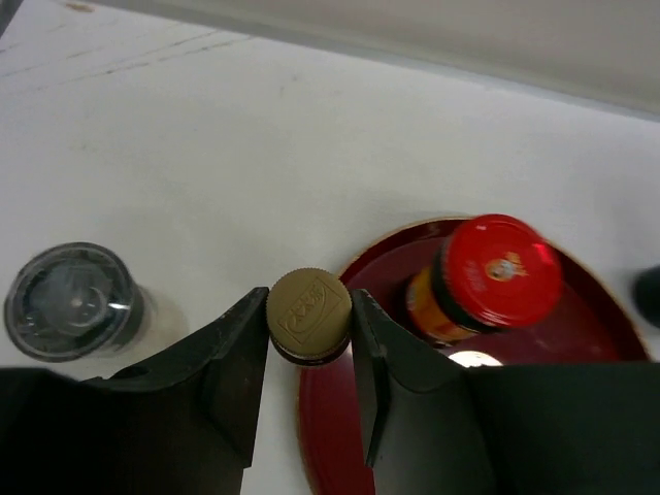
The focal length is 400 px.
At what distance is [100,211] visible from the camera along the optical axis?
1.170 feet

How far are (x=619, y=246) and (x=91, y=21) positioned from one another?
0.59 meters

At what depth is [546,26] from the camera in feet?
1.35

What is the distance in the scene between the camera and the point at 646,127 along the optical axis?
449 mm

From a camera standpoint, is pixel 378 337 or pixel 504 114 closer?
pixel 378 337

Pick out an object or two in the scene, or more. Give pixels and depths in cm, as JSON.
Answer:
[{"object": "slim yellow bottle", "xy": [306, 316], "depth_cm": 12.4}]

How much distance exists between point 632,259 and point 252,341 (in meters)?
0.43

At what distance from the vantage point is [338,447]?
30.9cm

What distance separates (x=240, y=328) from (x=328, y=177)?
301mm

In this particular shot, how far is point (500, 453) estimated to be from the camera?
0.03m

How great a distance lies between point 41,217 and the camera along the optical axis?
1.150 ft

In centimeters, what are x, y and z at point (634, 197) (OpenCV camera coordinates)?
(32.7, -5.8, 41.6)

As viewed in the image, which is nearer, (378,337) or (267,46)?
(378,337)

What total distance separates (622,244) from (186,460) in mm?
462

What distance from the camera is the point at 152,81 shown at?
40.7cm

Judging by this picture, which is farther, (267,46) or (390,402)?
(267,46)

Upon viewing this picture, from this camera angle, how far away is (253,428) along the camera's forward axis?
4.62 inches

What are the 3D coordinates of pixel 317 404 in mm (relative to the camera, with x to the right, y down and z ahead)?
(-4, 120, 317)
